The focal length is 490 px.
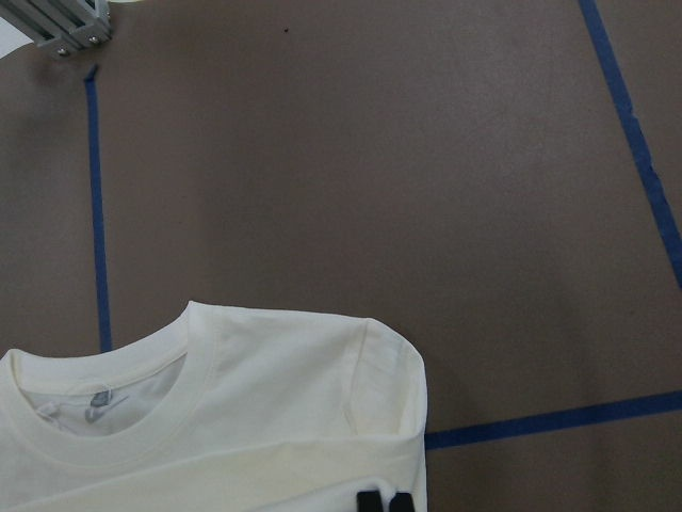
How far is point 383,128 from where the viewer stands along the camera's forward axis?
0.36 meters

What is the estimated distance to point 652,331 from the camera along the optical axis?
28.8cm

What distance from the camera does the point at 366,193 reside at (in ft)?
1.15

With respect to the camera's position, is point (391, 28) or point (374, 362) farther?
point (391, 28)

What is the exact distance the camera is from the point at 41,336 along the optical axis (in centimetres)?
39.4

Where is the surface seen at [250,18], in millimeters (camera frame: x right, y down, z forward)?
(-76, -196, 409)

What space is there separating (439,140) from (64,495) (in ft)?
1.21

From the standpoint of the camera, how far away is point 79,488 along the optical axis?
35.3 centimetres

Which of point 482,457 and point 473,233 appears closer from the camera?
point 482,457

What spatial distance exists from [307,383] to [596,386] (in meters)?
0.18

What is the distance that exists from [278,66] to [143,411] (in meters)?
0.28

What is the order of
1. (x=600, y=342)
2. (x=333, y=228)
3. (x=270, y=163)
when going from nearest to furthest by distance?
1. (x=600, y=342)
2. (x=333, y=228)
3. (x=270, y=163)

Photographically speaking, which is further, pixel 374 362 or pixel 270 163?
pixel 270 163

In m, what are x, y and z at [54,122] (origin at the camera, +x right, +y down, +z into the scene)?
(-0.257, -0.118, 0.439)

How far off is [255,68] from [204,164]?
8.8 centimetres

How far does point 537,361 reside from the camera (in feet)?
0.98

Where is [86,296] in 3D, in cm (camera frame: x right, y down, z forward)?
(-20.3, 3.3, 39.2)

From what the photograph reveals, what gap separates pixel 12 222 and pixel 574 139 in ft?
1.49

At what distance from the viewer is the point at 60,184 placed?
422 millimetres

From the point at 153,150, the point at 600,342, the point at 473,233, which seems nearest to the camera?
the point at 600,342

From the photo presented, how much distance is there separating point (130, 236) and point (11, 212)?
128mm

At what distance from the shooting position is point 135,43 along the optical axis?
1.425ft

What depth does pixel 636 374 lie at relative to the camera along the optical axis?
0.28 meters
